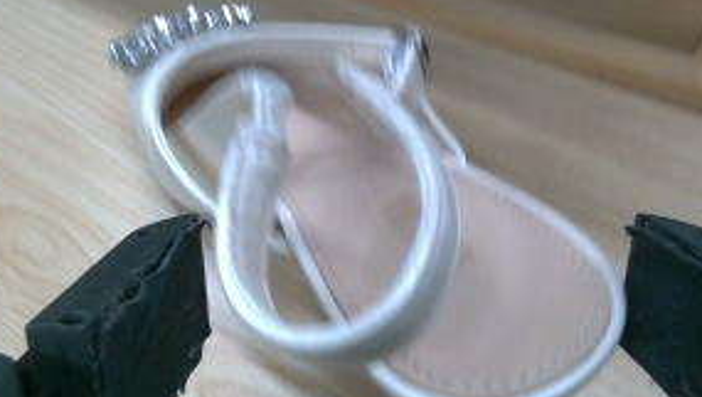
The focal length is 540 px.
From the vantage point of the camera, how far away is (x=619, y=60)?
22.0cm

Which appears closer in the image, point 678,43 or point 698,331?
point 698,331

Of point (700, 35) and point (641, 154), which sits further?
point (700, 35)

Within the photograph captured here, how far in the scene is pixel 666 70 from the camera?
0.698 feet

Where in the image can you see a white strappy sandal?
[375,245]

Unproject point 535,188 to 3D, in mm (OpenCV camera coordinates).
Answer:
(67, -4, 192)

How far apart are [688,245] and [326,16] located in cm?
23.6

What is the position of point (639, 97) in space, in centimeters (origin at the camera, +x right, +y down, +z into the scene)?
(11.8, -4.1, 21.6)

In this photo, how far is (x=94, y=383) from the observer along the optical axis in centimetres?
6.1

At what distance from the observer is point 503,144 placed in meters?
0.208

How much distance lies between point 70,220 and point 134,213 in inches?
1.01

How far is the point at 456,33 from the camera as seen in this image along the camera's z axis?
0.846 ft

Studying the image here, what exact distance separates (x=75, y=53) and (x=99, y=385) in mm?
272

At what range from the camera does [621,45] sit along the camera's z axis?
0.227 m

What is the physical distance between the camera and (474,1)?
0.876 ft

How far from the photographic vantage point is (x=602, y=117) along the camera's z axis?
0.211 meters

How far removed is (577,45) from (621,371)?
144 millimetres

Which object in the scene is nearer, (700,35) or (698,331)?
(698,331)
